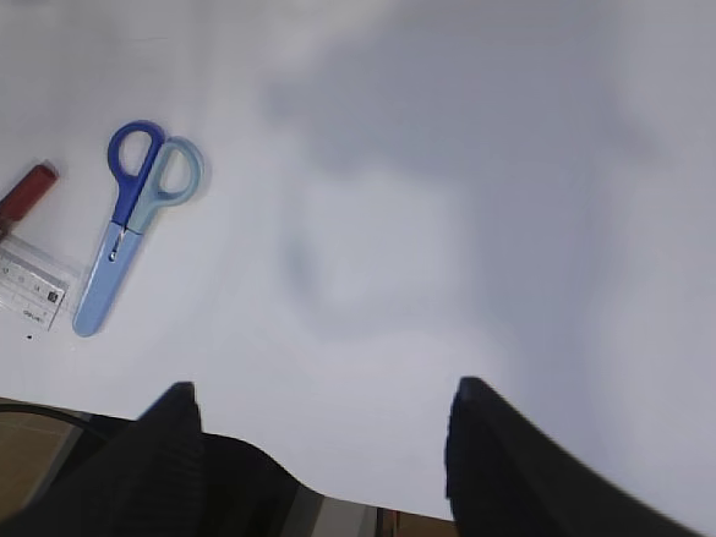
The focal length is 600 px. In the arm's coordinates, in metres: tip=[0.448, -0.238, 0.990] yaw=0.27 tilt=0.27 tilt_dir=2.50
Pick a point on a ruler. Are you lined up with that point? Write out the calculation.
Ruler: pixel (12, 278)
Going straight down, the gripper lands at: (377, 240)
Error right in the picture ≈ -0.206 m
Error up in the picture ≈ -0.027 m
Picture right, in the arm's axes = (cos(yaw), sin(yaw)) = (cos(0.27), sin(0.27)) = (0.964, 0.267)
Picture up, in the arm's axes = (-sin(yaw), cos(yaw)) = (-0.267, 0.964)
Move = error right · picture right + error up · picture up = -0.206 · (0.964, 0.267) + (-0.027) · (-0.267, 0.964) = (-0.191, -0.081) m
Target = tip + move = (0.448, -0.238) + (-0.191, -0.081) = (0.257, -0.319) m
Distance to move = √((-0.191)² + (-0.081)²) = 0.207 m
Lined up (within 0.02 m)? 0.207 ≥ 0.02, so no
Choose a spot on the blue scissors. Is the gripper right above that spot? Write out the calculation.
Blue scissors: pixel (141, 195)
Going straight down, the gripper lands at: (377, 240)
Error right in the picture ≈ -0.125 m
Error up in the picture ≈ 0.022 m
Picture right, in the arm's axes = (cos(yaw), sin(yaw)) = (cos(0.27), sin(0.27)) = (0.964, 0.267)
Picture up, in the arm's axes = (-sin(yaw), cos(yaw)) = (-0.267, 0.964)
Move = error right · picture right + error up · picture up = -0.125 · (0.964, 0.267) + 0.022 · (-0.267, 0.964) = (-0.126, -0.012) m
Target = tip + move = (0.448, -0.238) + (-0.126, -0.012) = (0.322, -0.250) m
Distance to move = √((-0.126)² + (-0.012)²) = 0.127 m
Lined up (within 0.02 m)? 0.127 ≥ 0.02, so no
